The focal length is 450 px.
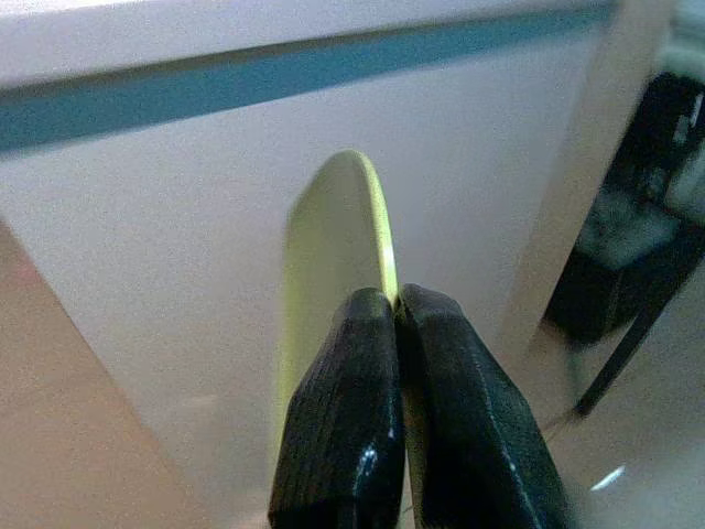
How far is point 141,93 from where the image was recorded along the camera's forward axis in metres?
0.29

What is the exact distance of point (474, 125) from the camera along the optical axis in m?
0.44

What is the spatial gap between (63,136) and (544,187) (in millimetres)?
514

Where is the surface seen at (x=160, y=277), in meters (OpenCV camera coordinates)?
(-0.170, 0.011, 0.386)

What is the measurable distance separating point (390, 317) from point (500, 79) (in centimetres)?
40.5

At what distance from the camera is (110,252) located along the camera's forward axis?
351mm

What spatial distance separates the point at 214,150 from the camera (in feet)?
1.10

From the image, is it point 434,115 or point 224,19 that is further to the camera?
point 434,115

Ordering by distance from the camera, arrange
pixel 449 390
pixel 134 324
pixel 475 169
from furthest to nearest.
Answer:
pixel 475 169 → pixel 134 324 → pixel 449 390

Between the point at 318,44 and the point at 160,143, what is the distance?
0.13 metres

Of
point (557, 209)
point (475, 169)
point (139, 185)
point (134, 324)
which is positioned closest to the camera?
point (139, 185)

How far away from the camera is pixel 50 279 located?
0.34 metres

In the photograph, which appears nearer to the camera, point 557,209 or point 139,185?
point 139,185

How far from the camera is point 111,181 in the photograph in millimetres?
316

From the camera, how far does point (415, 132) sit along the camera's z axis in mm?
411

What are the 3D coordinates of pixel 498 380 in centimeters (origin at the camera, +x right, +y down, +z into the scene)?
(2.1, 1.7, 6.5)

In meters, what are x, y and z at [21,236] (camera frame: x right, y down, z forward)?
(-0.237, -0.020, 0.313)

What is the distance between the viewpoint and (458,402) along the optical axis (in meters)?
0.06

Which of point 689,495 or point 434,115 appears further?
point 689,495

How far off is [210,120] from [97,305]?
0.619 feet

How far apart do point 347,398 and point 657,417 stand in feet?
3.66

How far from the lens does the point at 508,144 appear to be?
0.48m

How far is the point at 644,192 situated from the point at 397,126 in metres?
0.89
